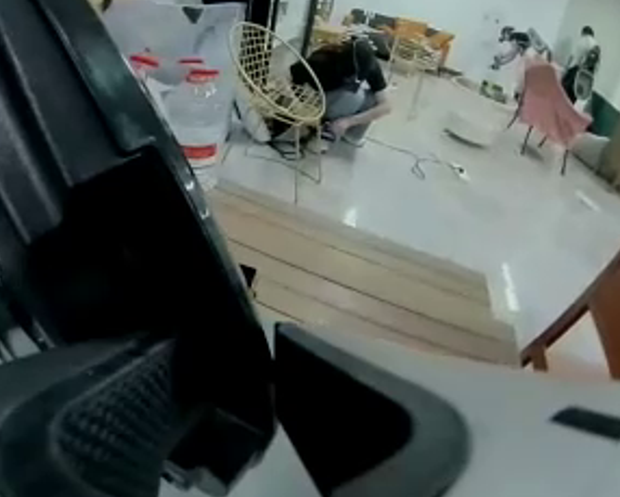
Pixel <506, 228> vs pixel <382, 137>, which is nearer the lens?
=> Pixel <506, 228>.
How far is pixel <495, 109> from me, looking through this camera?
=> About 2.79 m.
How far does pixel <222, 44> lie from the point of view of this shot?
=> About 1.26 m.
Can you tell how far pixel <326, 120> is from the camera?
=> About 1.75 m.
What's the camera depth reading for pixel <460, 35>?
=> About 4.51 m.
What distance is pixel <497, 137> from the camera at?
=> About 3.25 m.
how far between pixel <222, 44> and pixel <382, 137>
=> About 1.52 m.
